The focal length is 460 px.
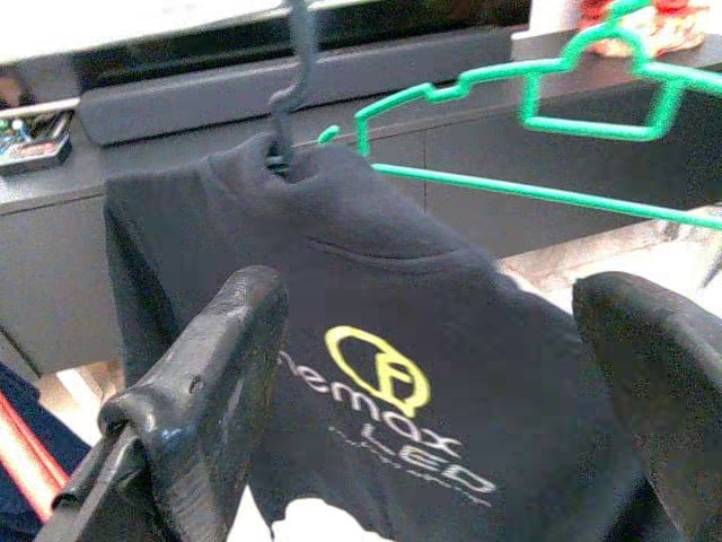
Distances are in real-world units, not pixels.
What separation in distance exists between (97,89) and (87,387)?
0.568 m

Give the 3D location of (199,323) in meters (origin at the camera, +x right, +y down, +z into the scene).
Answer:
(-0.026, 0.008, 0.073)

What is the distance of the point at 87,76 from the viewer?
29.83 inches

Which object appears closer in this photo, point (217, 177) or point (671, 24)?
point (217, 177)

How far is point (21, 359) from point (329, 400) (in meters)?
0.655

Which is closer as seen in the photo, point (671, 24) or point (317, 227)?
point (317, 227)

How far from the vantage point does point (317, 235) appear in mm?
213

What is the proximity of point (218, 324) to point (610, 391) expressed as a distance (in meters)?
0.077

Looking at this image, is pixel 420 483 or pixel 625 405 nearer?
pixel 625 405

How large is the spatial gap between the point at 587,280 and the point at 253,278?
0.236ft

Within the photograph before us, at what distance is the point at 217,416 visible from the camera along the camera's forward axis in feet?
0.207

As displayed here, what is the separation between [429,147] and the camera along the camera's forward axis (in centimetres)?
68.6

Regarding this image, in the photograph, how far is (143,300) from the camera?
334mm

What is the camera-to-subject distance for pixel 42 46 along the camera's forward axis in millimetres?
725

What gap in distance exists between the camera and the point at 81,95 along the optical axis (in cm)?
71.7

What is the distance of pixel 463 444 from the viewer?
27.7cm

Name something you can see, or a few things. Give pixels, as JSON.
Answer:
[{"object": "stiff hook", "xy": [304, 57]}]

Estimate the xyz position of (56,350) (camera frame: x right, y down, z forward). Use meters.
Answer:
(-0.495, 0.130, 0.741)
